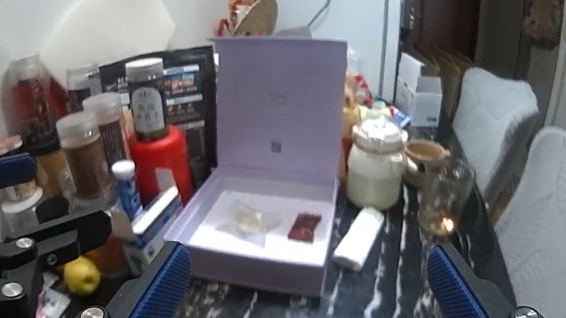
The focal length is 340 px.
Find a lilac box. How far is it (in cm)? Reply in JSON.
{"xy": [278, 87], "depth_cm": 55.4}
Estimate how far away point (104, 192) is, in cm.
38.5
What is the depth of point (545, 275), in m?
0.391
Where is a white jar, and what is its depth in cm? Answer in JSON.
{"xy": [375, 166], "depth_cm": 53.6}
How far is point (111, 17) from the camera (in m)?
0.542
